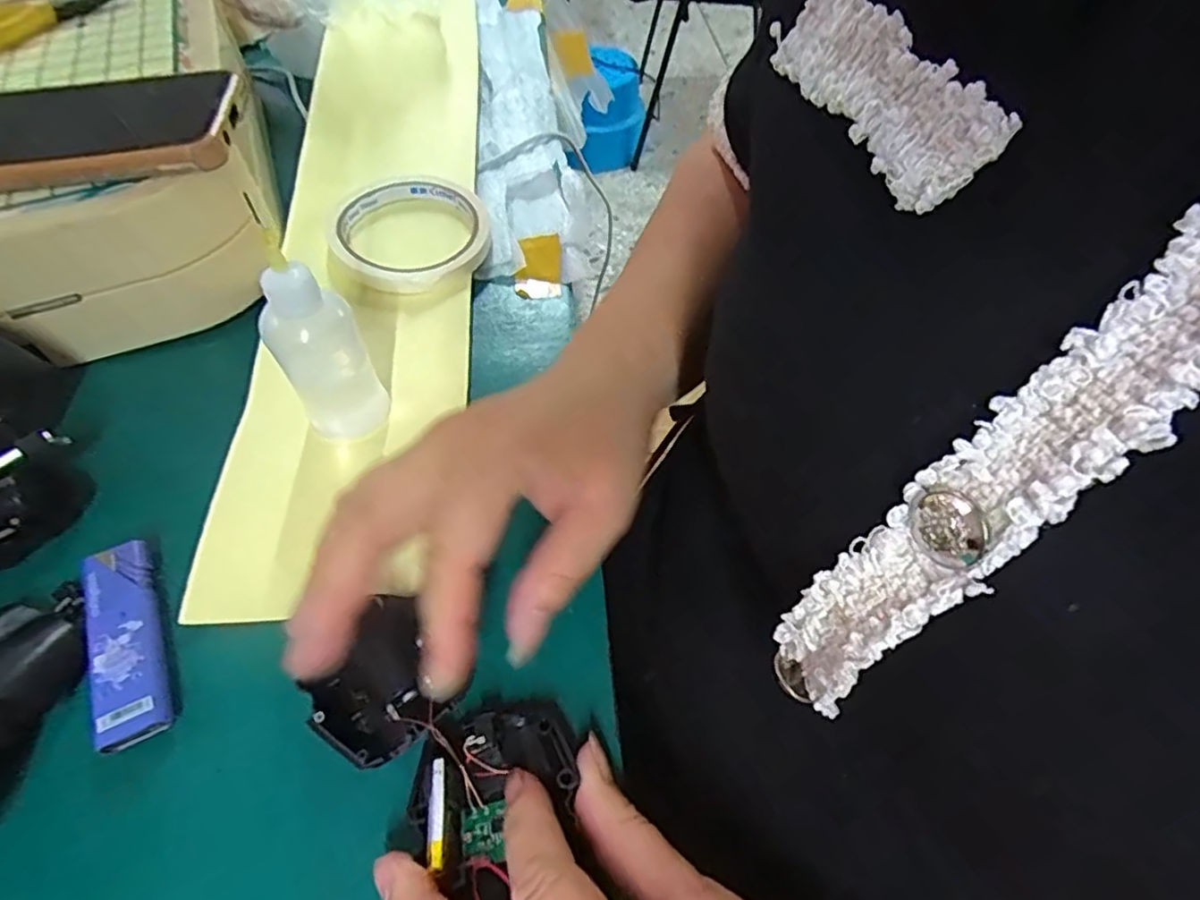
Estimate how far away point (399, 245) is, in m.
0.36
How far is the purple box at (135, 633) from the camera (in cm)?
24.0
